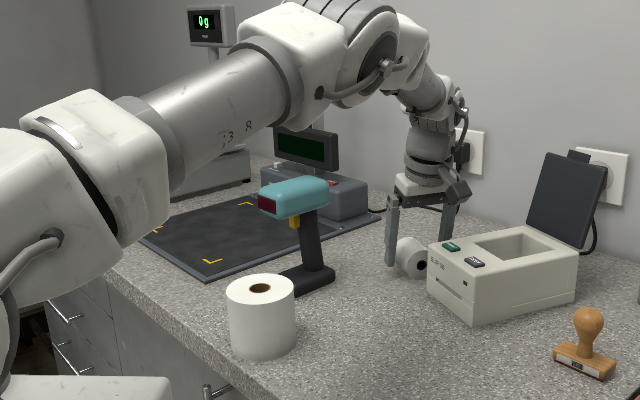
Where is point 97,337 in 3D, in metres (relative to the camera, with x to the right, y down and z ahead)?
(-0.503, 0.311, 1.319)

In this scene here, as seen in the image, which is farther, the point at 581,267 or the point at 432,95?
the point at 581,267

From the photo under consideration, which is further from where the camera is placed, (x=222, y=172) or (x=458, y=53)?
(x=222, y=172)

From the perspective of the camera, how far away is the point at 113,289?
1.143 m

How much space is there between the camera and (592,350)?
66.1 centimetres

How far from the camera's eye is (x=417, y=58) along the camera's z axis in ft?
1.828

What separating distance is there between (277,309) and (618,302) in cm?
48.1

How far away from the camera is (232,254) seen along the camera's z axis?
1.000 m

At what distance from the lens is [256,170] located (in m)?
1.543

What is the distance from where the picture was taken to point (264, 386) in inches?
26.21

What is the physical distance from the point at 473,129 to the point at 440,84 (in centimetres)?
42.2

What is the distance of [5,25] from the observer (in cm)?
221.3

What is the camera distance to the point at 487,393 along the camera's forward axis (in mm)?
637

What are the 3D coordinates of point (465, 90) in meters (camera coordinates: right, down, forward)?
(0.275, -0.207, 1.103)

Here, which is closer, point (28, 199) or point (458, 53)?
point (28, 199)

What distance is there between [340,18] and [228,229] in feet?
2.387

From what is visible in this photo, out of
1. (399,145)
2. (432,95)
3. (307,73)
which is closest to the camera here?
(307,73)

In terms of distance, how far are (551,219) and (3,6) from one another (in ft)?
7.140

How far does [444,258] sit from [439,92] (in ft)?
0.759

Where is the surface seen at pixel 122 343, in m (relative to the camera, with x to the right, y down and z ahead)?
(-0.401, 0.291, 1.183)

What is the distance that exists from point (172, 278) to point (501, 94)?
0.655 m

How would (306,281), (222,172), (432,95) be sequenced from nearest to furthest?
(432,95), (306,281), (222,172)

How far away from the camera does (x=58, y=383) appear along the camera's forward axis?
46.2 centimetres
